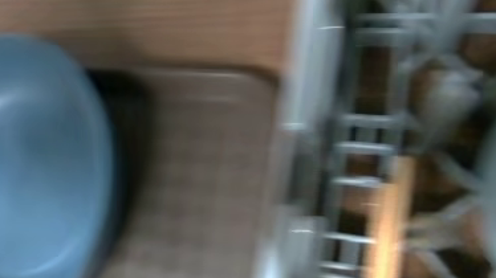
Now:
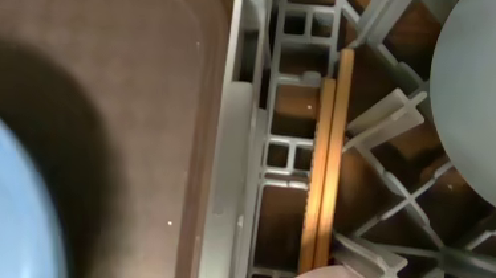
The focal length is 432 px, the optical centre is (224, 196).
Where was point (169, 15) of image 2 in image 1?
[249, 123]
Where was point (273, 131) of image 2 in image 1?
[339, 229]
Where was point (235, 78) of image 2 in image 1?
[289, 200]
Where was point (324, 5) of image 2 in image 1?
[388, 115]
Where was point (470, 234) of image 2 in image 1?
out of view
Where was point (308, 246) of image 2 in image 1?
out of view
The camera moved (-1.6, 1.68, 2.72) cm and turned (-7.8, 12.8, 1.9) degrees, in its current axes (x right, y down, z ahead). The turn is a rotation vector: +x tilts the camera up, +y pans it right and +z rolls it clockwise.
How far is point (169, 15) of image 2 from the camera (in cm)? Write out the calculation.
In image 1: (249, 123)
Lens distortion: small
Corrected for the turn = (249, 123) rotated by (7.8, -12.8, -1.9) degrees = (147, 60)
Parallax in y = 60 - 15 = 45 px
Pixels from centre = 60 - 196 = -136 px
Depth = (focal length * move down - pixels from centre * move ahead) / parallax = (432 * 1.68 - (-136) * 2.72) / 45 = (725.76 - (-369.92)) / 45 = 1095.68 / 45 = 24.3 cm
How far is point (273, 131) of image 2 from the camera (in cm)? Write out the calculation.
In image 1: (339, 229)
Lens distortion: small
Corrected for the turn = (339, 229) rotated by (7.8, -12.8, -1.9) degrees = (240, 168)
Parallax in y = 168 - 131 = 37 px
Pixels from centre = 168 - 196 = -28 px
Depth = (focal length * move down - pixels from centre * move ahead) / parallax = (432 * 1.68 - (-28) * 2.72) / 37 = (725.76 - (-76.16)) / 37 = 801.92 / 37 = 21.7 cm
